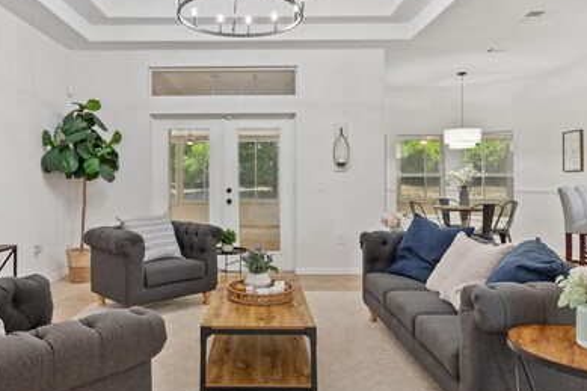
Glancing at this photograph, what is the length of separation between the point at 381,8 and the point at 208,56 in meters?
2.12

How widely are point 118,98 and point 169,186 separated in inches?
51.6

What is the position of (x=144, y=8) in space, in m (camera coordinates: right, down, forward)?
(-1.70, -2.13, 5.20)

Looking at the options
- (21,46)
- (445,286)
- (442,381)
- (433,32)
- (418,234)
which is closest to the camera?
(442,381)

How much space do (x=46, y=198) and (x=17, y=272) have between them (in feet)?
3.63

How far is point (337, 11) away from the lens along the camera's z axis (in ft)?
17.8

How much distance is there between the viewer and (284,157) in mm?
6273

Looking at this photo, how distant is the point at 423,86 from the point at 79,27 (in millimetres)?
6408

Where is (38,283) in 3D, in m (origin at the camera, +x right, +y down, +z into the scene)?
(-1.32, 0.46, 2.35)

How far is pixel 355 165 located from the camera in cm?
621

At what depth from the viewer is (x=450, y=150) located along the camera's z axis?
9.63 meters

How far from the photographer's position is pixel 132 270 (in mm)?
3949

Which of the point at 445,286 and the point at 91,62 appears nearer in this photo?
the point at 445,286

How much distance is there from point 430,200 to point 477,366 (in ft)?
25.8

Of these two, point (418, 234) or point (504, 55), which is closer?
point (418, 234)

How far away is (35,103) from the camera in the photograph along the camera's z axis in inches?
195

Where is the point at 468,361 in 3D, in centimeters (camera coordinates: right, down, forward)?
(76, 73, 227)

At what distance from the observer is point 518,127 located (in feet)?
29.4

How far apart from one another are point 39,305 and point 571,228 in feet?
20.2

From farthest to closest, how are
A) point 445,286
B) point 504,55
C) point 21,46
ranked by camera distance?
point 504,55
point 21,46
point 445,286

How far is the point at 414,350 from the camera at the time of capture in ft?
9.74

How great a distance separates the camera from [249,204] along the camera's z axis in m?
6.28

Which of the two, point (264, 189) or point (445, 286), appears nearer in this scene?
point (445, 286)
